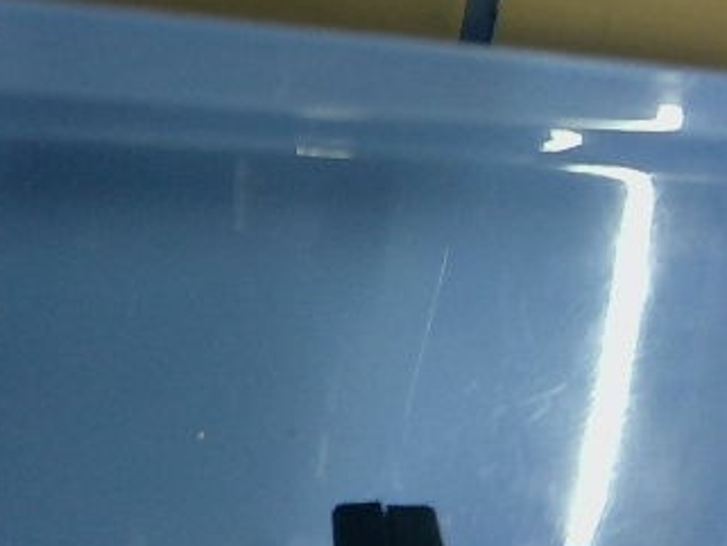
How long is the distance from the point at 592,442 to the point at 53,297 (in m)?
0.148

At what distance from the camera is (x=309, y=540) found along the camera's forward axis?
24.4 cm

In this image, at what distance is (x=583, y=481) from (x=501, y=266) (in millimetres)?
68

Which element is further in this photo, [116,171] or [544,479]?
[544,479]

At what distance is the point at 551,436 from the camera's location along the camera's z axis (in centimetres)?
27.2

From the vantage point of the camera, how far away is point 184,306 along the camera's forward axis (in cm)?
21.4

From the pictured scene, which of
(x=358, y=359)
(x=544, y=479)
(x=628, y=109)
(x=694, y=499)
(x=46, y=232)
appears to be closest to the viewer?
(x=46, y=232)

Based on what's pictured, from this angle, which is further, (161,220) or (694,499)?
(694,499)

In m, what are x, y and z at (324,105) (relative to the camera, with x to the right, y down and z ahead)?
(-0.007, -0.029, 0.183)

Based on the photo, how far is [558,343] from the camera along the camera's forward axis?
10.43 inches

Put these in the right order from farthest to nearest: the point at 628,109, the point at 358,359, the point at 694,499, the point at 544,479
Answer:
the point at 694,499 → the point at 544,479 → the point at 358,359 → the point at 628,109

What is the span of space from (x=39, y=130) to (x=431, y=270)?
95 millimetres

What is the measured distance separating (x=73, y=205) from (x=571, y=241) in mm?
122

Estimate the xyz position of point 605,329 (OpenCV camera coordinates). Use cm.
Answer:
(6.1, 1.4, 27.1)

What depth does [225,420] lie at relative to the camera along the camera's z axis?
0.225 metres

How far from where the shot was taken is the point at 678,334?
284 millimetres

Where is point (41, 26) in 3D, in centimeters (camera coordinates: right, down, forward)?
(-4.9, -3.7, 15.5)

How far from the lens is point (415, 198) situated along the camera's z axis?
234 millimetres

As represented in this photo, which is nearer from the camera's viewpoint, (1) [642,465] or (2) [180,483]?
(2) [180,483]

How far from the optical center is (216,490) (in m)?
0.229

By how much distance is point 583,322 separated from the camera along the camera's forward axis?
267 mm

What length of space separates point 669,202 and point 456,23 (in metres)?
0.080

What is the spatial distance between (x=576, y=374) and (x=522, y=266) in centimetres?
3.6
